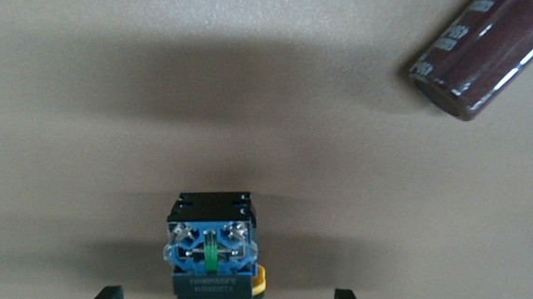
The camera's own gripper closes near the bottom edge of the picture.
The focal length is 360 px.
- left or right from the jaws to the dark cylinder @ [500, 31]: right
